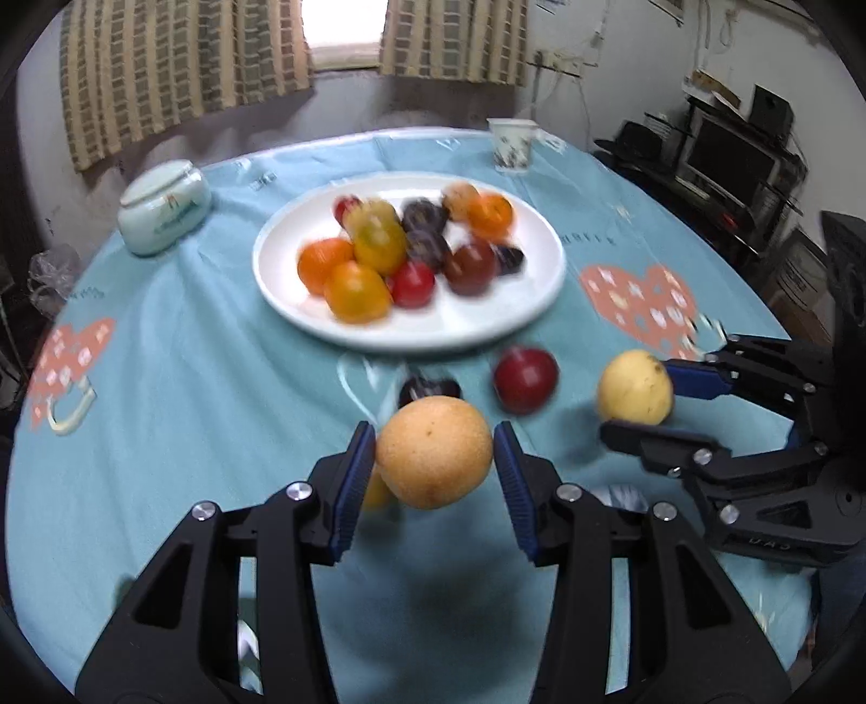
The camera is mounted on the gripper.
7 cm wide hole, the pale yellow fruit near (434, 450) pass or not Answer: yes
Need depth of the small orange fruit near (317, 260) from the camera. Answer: It's 21.4 cm away.
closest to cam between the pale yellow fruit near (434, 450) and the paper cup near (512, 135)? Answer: The pale yellow fruit.
